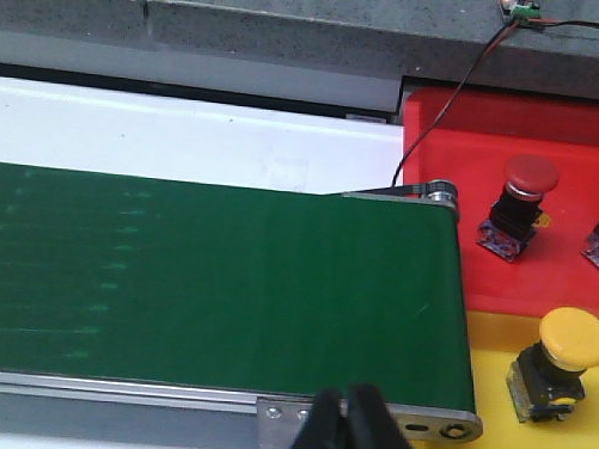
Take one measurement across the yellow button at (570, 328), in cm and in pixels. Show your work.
True size ≈ 3.7 cm
Edge pixels: (559, 307), (589, 366)
Size in the image = √((589 - 559)² + (366 - 307)²) = 66 px
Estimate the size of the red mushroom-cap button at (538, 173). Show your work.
True size ≈ 3.6 cm
Edge pixels: (506, 173), (557, 173)
Size in the image = 557 - 506 = 51 px
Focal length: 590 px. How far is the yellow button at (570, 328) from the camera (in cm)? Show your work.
Distance from the camera = focal length · true size / size in the image = 590 · 3.7 / 66 = 33.1 cm
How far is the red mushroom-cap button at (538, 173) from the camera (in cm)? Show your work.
Distance from the camera = focal length · true size / size in the image = 590 · 3.6 / 51 = 41.6 cm
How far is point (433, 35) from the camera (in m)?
0.486
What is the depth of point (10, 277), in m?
0.324
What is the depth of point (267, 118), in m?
0.554
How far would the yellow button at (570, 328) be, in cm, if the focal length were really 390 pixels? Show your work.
Distance from the camera = focal length · true size / size in the image = 390 · 3.7 / 66 = 21.9 cm
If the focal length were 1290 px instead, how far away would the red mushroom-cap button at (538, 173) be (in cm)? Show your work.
Distance from the camera = focal length · true size / size in the image = 1290 · 3.6 / 51 = 91.1 cm
